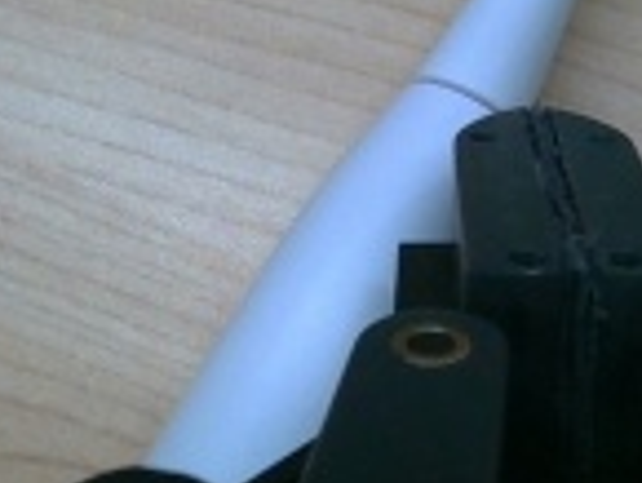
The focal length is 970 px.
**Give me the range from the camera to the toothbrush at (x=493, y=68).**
10.6cm

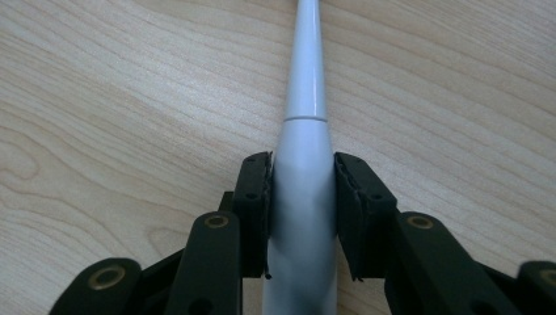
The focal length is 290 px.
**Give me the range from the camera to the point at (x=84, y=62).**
12.1cm

